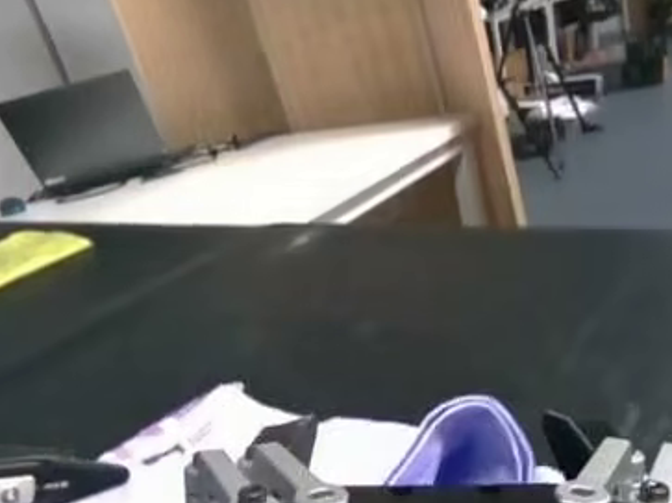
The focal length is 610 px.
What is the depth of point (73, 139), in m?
1.587
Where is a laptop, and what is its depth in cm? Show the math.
Pixel: (80, 128)
Opposite edges: (21, 153), (151, 117)
Size in pixels = sqrt((151 - 21)^2 + (153 - 117)^2) = 135 px
Physical size ≈ 34.5 cm
Distance = focal length * physical size / size in pixels = 610 * 34.5 / 135 = 155.9 cm
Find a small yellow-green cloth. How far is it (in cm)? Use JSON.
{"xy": [26, 250], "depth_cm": 105.9}
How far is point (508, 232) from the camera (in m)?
0.599
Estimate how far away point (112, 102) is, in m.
1.570
